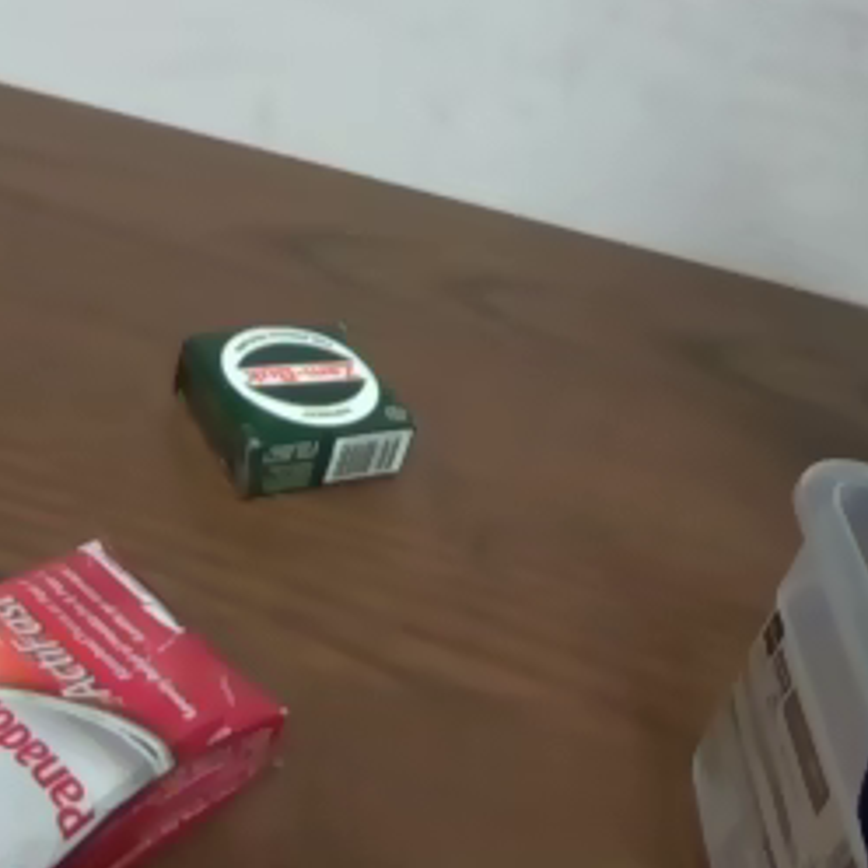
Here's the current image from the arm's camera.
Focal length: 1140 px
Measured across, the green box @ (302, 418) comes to 6.7 cm.
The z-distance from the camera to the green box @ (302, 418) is 37.3 cm.
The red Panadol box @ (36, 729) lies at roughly 24.1 cm from the camera.
